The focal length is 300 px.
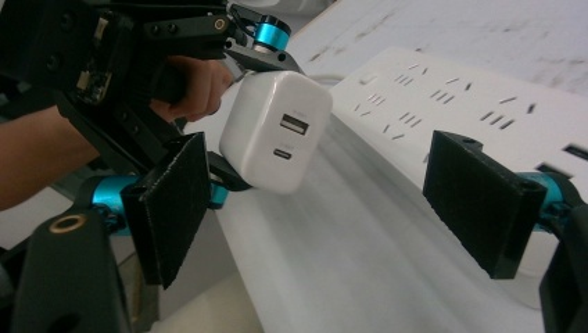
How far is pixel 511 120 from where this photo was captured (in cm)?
15.4

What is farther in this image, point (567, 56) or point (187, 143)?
point (567, 56)

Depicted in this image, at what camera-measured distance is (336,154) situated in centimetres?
25.8

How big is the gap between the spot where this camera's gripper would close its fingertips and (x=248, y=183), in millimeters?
29

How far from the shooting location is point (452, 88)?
19.4 centimetres

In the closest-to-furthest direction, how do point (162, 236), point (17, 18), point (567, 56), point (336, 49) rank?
point (162, 236) < point (17, 18) < point (567, 56) < point (336, 49)

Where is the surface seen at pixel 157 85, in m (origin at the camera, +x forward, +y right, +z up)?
(0.189, -0.086, 0.051)

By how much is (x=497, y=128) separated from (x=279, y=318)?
0.161 m

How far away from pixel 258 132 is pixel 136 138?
7.1 cm

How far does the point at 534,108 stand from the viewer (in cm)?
15.1

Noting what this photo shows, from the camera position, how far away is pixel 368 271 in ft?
0.565

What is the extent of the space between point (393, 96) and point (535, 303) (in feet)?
0.490

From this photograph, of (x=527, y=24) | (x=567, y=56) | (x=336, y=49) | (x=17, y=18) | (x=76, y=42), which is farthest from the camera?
(x=336, y=49)

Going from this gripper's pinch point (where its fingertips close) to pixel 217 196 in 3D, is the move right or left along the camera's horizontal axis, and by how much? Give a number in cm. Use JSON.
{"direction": "left", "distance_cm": 4.5}

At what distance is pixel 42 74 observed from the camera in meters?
0.136

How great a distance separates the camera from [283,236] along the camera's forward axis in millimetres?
226

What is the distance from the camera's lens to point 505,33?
9.88 inches

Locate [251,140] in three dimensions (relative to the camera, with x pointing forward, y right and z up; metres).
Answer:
(0.117, -0.016, 0.010)

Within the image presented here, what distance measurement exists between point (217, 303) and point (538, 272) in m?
0.338

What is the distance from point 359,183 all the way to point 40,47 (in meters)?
0.195

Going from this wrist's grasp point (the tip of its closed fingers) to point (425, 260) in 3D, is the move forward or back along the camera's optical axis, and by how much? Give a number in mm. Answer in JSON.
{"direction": "forward", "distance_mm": 47}

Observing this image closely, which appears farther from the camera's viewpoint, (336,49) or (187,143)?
(336,49)

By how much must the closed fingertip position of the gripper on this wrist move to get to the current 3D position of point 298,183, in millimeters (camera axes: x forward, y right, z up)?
(13, -7, -1)

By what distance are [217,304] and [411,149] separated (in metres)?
0.298

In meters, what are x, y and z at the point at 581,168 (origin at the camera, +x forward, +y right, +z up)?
(0.121, 0.116, -0.001)

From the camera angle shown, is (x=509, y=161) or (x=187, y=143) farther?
(x=509, y=161)

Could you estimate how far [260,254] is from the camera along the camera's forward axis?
0.225m
